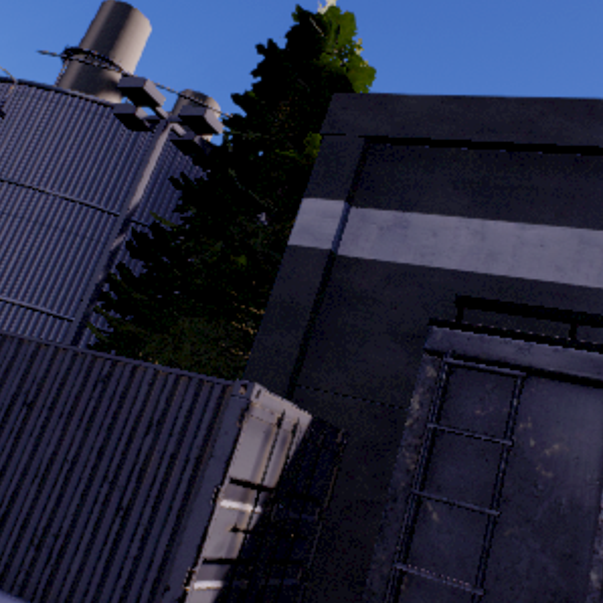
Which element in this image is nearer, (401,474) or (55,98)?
(401,474)

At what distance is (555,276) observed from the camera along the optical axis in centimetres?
1020

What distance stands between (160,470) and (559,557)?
146 inches

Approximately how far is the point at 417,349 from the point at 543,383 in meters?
5.96

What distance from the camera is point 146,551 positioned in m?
6.16

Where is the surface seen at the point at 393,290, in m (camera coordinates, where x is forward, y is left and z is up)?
(11.34, -1.68, 0.21)

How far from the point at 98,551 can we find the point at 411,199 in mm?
7977

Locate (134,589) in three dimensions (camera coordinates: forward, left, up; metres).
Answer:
(6.07, 1.44, -2.56)

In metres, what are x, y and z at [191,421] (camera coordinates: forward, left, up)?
(6.47, 1.02, -1.15)

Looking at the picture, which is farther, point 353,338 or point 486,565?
point 353,338

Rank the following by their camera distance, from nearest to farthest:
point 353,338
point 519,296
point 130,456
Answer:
point 130,456 → point 519,296 → point 353,338

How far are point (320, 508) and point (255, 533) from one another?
150 cm

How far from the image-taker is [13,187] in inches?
730

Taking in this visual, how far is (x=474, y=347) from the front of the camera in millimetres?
5058

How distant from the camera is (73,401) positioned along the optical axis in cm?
714

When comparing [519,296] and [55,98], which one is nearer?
[519,296]

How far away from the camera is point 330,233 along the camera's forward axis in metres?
12.1

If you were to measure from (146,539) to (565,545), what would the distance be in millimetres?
3738

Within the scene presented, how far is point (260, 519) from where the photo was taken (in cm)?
679

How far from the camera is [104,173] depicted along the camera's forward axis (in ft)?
61.3

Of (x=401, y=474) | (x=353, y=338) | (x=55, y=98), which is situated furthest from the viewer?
(x=55, y=98)

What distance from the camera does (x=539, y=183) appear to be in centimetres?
1091

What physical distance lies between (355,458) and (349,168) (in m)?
5.46
